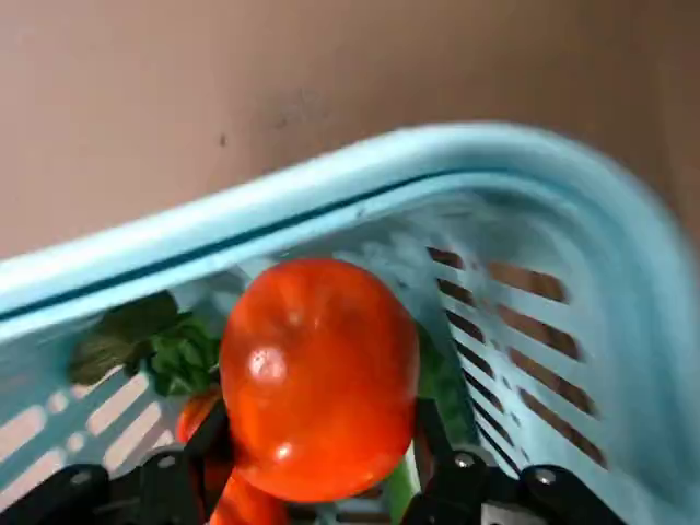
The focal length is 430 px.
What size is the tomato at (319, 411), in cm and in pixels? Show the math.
Physical span ~ 7.9 cm
Opposite edges: (319, 259), (319, 500)
Apparent span = 500 - 259 = 241 px
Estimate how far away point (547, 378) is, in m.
0.13
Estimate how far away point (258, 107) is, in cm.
21.7
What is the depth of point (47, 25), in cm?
20.3
